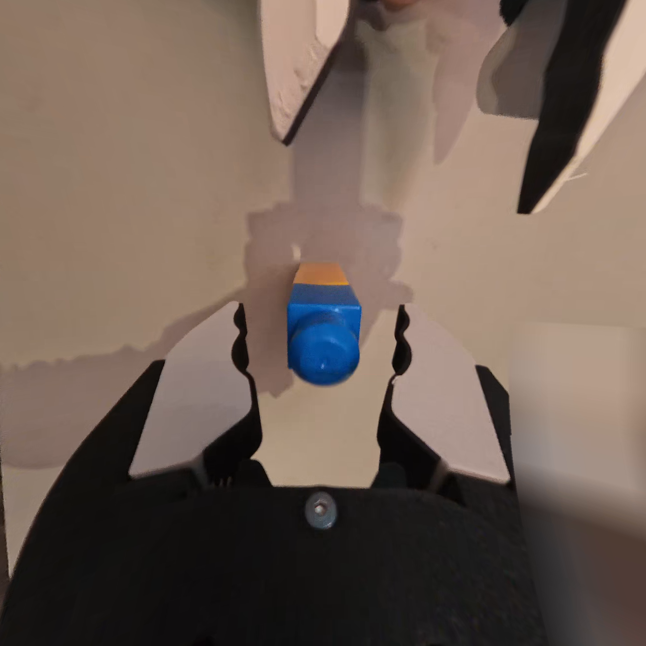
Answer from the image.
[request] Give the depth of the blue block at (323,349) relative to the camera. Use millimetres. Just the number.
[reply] 97
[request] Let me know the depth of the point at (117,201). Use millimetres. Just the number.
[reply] 197
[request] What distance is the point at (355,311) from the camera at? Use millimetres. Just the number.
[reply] 112
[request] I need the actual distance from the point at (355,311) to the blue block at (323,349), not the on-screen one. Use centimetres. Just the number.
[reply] 2.5
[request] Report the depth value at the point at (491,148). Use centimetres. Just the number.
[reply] 19.2
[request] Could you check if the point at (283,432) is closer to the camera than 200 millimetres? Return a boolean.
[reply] False
